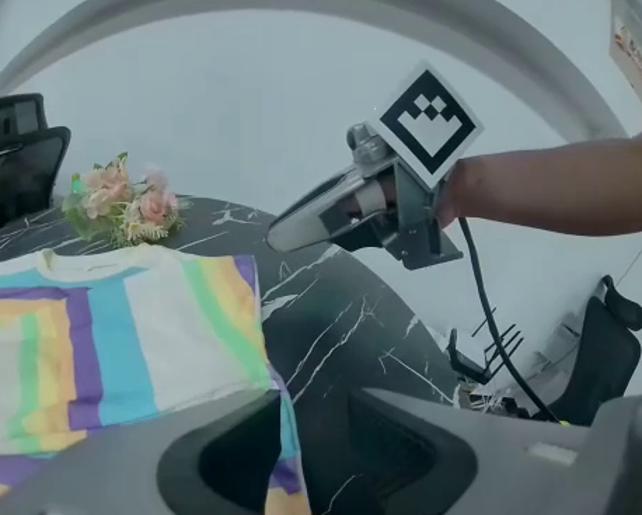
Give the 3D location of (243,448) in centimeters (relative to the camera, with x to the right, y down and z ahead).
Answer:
(-3.0, 7.4, 6.0)

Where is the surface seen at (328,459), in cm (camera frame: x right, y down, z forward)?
(0.7, 13.4, 10.4)

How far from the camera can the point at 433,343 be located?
0.804 feet

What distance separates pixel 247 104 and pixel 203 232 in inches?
21.37

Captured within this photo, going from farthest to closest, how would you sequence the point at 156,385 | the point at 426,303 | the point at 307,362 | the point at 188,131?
1. the point at 426,303
2. the point at 188,131
3. the point at 307,362
4. the point at 156,385

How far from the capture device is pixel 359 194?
0.166 m

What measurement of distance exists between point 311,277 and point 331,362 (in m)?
0.140

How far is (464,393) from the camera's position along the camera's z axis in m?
0.181

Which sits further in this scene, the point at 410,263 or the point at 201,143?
the point at 201,143

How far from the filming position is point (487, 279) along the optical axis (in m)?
0.758

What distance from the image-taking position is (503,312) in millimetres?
789

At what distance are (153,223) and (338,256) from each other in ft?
0.976

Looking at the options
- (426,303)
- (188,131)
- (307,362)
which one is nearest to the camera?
(307,362)

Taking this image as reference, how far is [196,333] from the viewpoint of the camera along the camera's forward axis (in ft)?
0.473

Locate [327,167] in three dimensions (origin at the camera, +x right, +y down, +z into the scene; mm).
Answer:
(21, -291, 672)

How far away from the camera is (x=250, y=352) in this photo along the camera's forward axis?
0.466ft

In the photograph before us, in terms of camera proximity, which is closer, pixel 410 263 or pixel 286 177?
pixel 410 263

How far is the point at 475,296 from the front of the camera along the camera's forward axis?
2.592 ft

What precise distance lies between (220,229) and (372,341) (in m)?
0.302

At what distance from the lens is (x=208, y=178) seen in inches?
28.39

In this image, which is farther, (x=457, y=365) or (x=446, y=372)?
(x=457, y=365)

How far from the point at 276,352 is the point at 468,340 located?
99.6 centimetres
